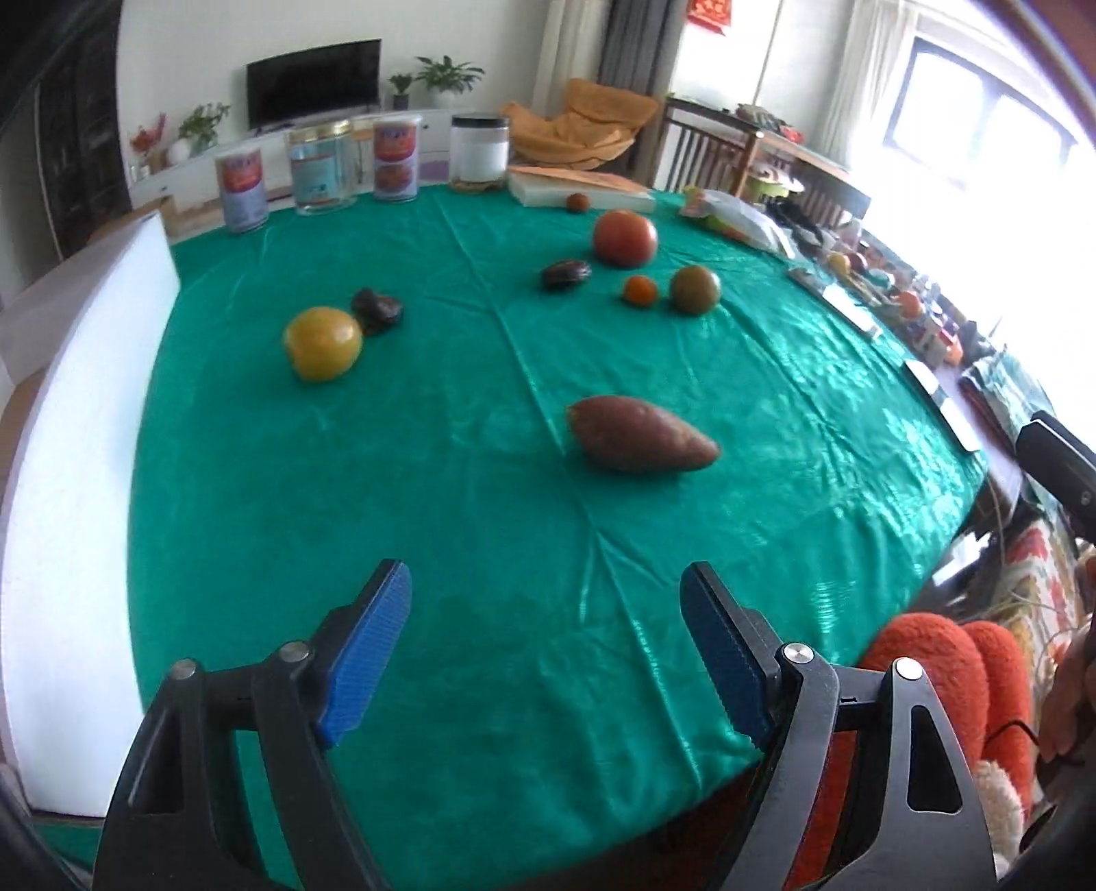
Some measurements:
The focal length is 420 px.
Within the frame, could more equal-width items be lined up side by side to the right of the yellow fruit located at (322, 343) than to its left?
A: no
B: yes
B
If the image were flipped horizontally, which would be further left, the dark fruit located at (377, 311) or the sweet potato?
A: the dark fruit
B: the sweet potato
B
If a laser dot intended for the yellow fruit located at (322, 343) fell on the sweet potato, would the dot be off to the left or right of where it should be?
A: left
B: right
B
